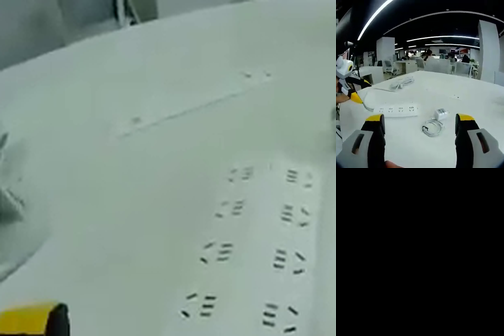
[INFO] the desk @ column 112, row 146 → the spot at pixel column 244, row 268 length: 265 millimeters.
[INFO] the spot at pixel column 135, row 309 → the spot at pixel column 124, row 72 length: 506 millimeters.
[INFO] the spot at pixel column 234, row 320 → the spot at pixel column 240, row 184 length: 132 millimeters.
